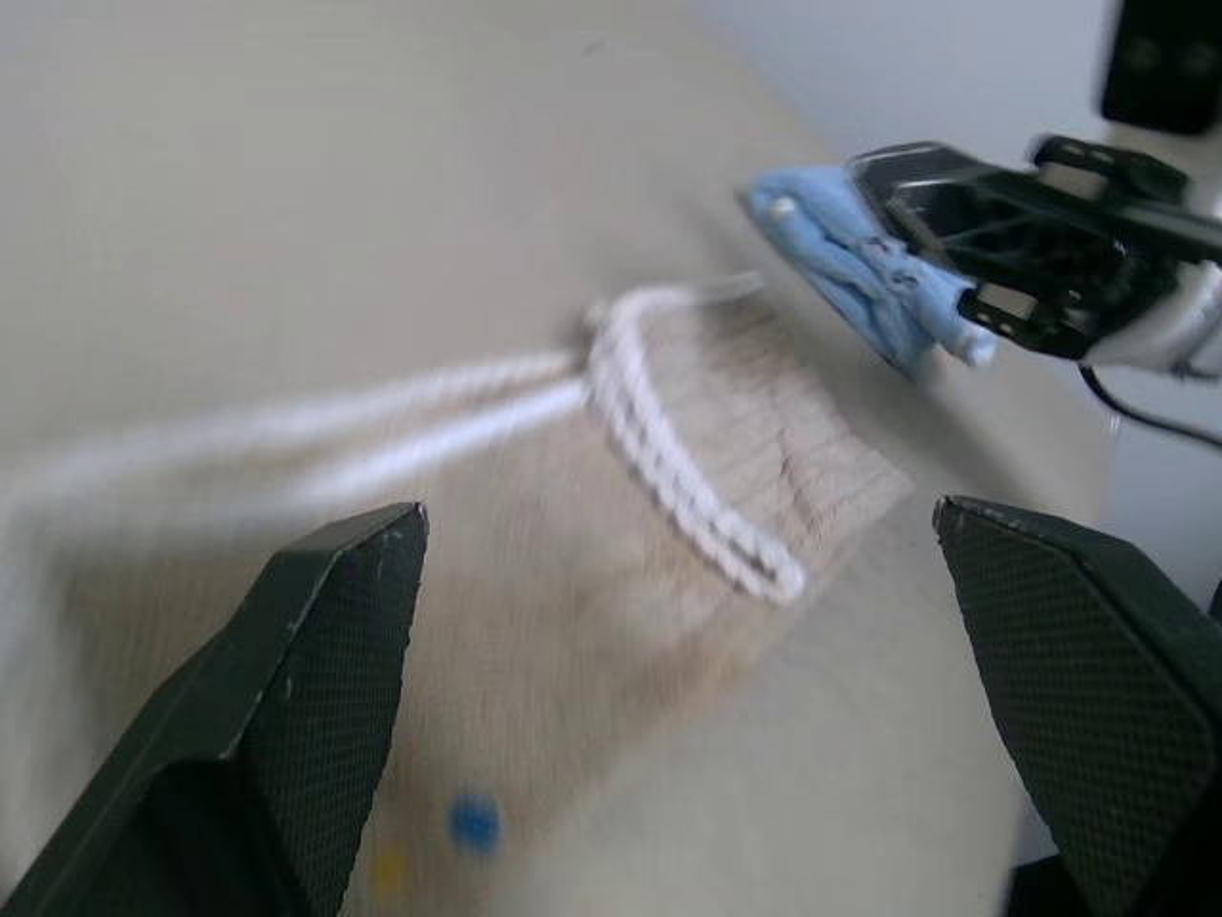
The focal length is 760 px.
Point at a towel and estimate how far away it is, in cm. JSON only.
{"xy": [902, 304], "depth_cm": 43.7}
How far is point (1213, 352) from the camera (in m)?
0.268
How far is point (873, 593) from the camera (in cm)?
28.4
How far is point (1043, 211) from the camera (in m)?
0.208
